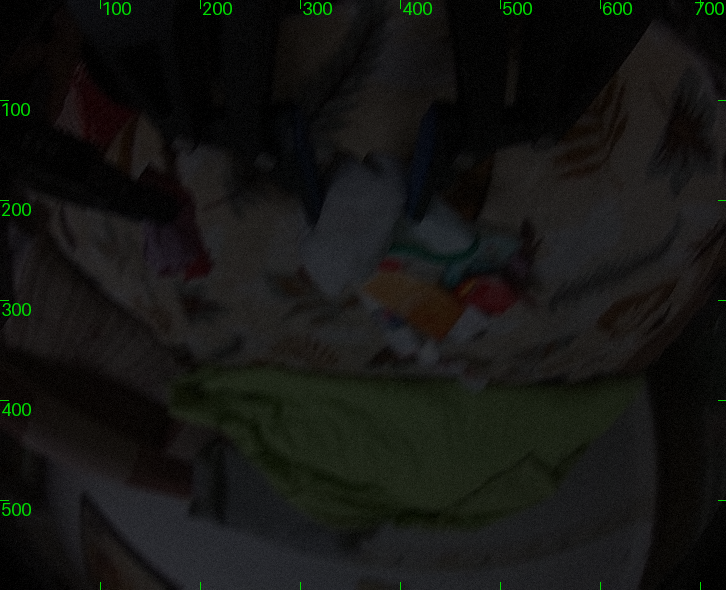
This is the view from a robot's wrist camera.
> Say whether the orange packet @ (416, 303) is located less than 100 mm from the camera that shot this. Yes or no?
no
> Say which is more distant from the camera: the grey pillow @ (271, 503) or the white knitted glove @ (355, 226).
the grey pillow
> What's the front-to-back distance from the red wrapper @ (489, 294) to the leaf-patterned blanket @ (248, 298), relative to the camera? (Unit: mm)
~107 mm
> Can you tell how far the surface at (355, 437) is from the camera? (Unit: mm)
~604 mm
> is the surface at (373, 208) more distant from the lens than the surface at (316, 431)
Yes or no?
no
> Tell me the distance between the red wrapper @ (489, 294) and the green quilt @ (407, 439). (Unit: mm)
~454 mm
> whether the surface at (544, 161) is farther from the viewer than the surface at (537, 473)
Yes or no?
no
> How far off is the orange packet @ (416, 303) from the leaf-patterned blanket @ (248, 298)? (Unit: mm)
~242 mm
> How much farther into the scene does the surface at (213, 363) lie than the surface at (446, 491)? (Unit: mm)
~133 mm
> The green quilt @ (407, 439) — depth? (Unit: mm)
~568 mm
